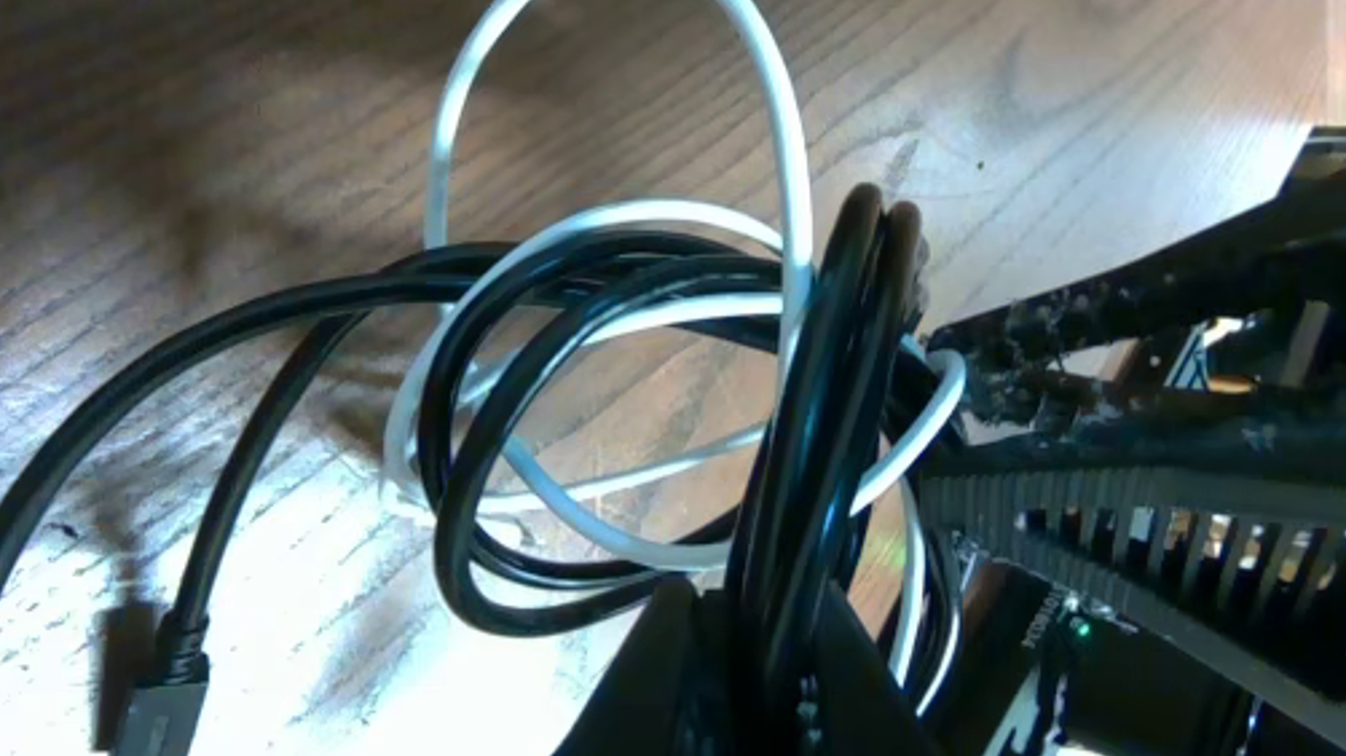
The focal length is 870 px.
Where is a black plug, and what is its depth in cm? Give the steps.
Location: (167, 698)
Edge pixels: (128, 695), (197, 720)
Span in pixels = sqrt((197 - 128)^2 + (720 - 695)^2) = 73 px
Physical span ≈ 1.1 cm
Distance = focal length * physical span / span in pixels = 870 * 1.1 / 73 = 13.1 cm
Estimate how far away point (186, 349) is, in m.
0.127
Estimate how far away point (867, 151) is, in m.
0.261
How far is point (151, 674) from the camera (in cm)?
13.5
